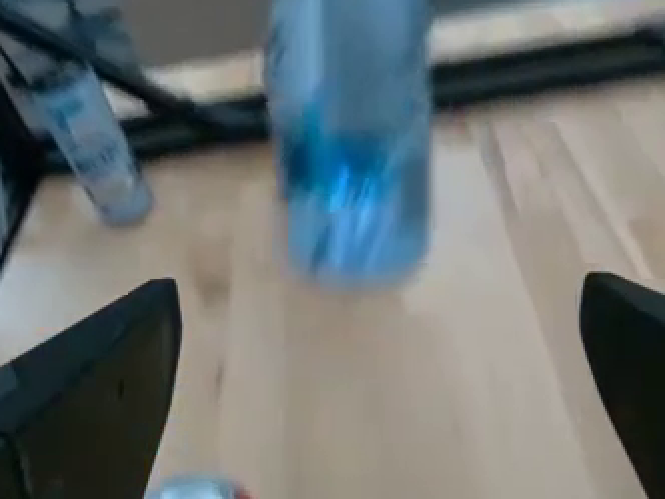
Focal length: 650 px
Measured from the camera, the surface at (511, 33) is 774 millimetres away.
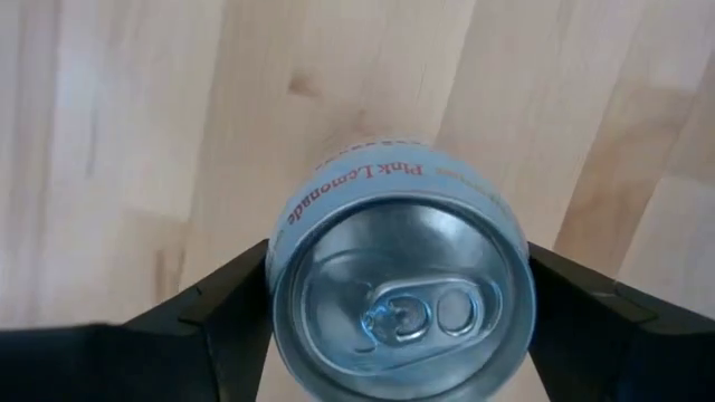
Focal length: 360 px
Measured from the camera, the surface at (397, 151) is 91 millimetres away.
